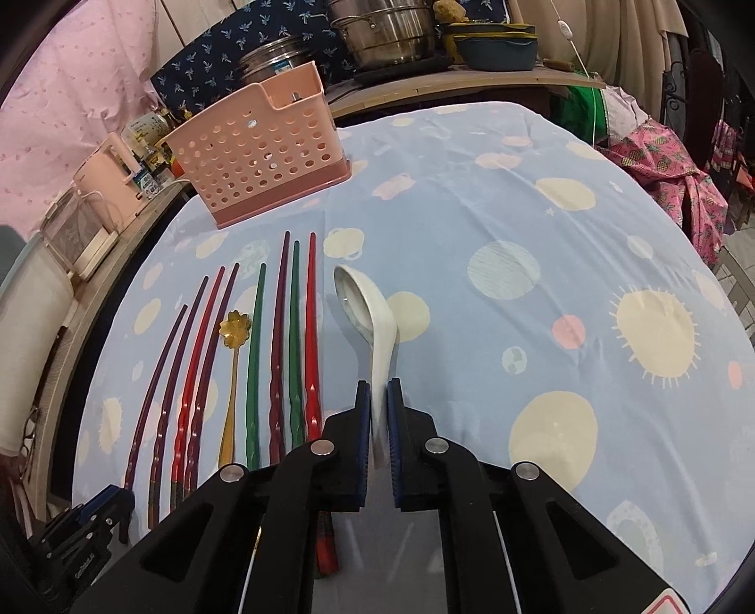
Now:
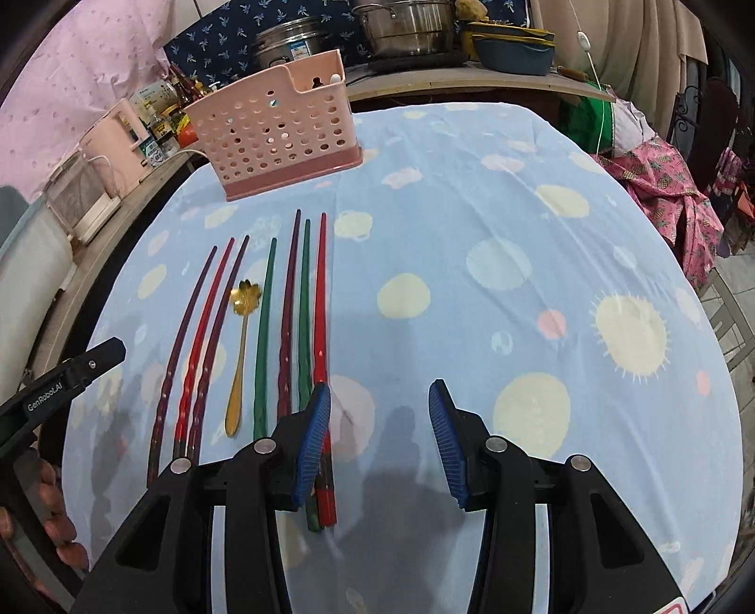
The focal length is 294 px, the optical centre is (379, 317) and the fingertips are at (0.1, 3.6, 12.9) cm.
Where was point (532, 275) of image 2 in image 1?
[542, 278]
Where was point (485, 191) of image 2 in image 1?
[482, 192]
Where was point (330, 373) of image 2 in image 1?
[323, 409]
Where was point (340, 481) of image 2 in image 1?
[340, 527]
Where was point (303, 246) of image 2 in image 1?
[292, 270]
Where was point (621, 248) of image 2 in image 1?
[634, 237]
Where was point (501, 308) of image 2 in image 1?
[511, 320]
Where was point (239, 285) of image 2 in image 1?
[228, 316]
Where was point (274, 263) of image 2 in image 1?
[264, 291]
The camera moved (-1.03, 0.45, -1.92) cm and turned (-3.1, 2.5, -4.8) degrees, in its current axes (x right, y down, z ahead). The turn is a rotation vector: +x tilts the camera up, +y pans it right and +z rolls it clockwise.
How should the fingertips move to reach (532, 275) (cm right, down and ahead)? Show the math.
Match in image 1: (542, 278)
Lens distortion: too large to triangulate
Depth ≈ 17.5 cm
Right of the camera ≈ 10.2 cm
Down from the camera ≈ -2.8 cm
From the fingertips = (right, down, depth) - fingertips = (10.2, -2.8, 17.5) - (0.1, 3.6, 12.9) = (10.1, -6.4, 4.6) cm
Is that point where the fingertips would close? no
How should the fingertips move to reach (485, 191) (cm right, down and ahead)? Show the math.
Match in image 1: (482, 192)
Lens distortion: too large to triangulate
Depth ≈ 23.3 cm
Right of the camera ≈ 9.4 cm
Down from the camera ≈ -11.2 cm
From the fingertips = (right, down, depth) - fingertips = (9.4, -11.2, 23.3) - (0.1, 3.6, 12.9) = (9.3, -14.8, 10.4) cm
Is that point where the fingertips would close? no
